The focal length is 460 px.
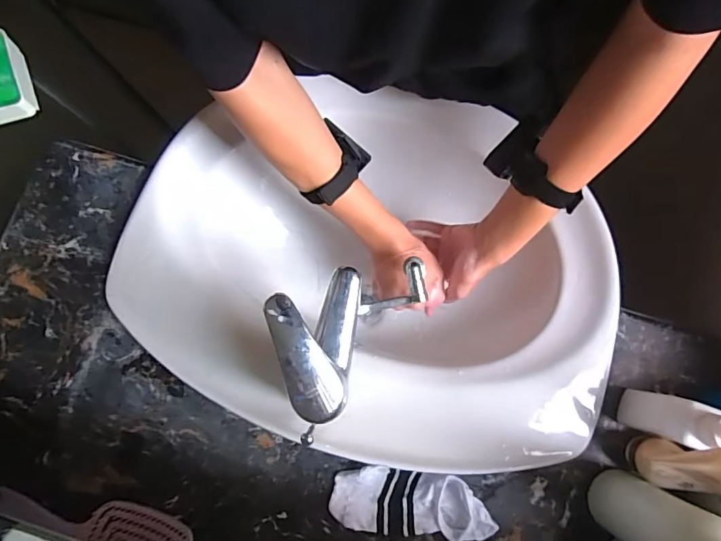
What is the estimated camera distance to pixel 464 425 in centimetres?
49.9

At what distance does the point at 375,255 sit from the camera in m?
0.551

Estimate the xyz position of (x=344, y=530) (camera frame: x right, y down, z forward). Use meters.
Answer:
(-0.017, 0.278, 0.490)

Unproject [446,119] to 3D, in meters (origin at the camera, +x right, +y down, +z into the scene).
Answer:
(0.114, -0.198, 0.596)

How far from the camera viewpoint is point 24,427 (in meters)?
0.519

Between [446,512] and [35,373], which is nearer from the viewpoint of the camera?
[446,512]

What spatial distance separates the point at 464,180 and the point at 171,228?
0.370m

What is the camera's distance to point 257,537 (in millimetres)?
489

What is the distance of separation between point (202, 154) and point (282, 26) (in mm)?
281

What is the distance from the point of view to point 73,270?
0.552 metres

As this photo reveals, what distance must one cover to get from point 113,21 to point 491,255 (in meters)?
0.888

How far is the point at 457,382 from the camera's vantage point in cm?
51.6

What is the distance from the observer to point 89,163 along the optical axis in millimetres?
578

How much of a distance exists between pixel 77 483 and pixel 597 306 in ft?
1.961

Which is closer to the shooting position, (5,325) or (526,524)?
(526,524)

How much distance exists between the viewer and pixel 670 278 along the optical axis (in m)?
0.612

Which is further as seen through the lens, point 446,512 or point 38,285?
point 38,285

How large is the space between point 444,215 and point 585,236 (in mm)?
180

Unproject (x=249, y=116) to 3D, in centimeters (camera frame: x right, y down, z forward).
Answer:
(-9.6, -13.4, 40.0)

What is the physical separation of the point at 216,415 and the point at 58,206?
0.328 metres

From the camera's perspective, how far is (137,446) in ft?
1.682
